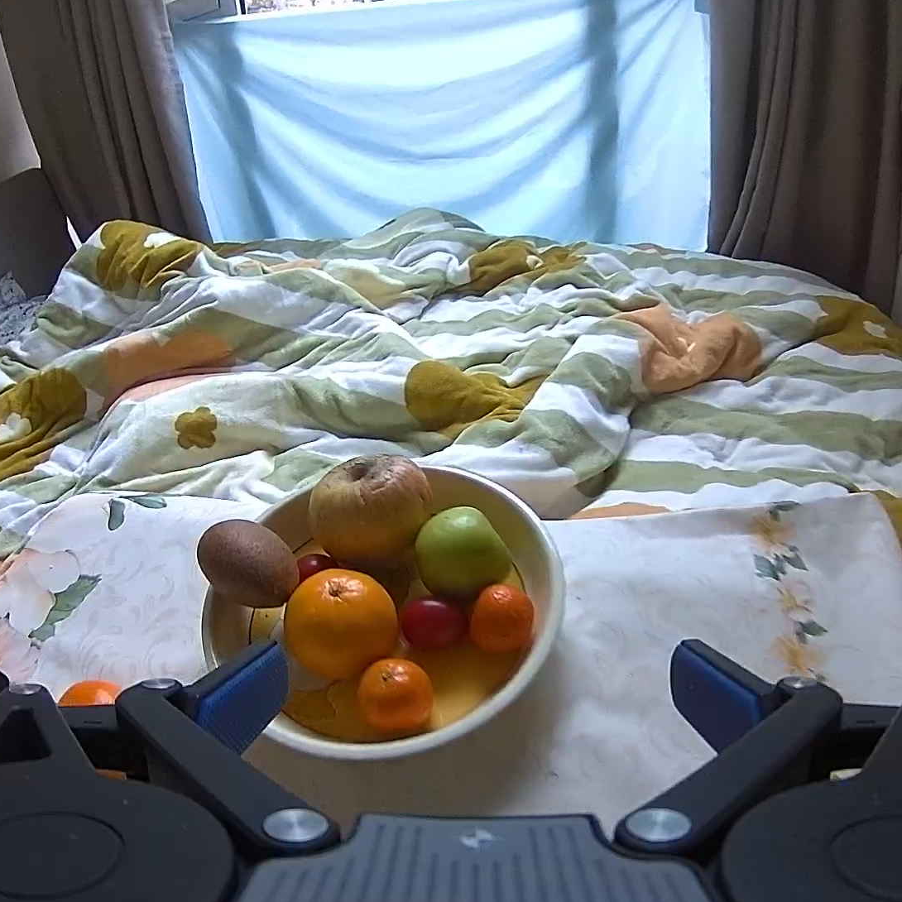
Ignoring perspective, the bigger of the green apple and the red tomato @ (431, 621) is the green apple.
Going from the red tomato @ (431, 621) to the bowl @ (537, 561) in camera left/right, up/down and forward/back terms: 2.2 inches right, 1.1 inches up and 1.1 inches forward.
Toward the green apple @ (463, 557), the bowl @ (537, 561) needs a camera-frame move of 1.5 inches left, 0.2 inches up and 0.8 inches back.
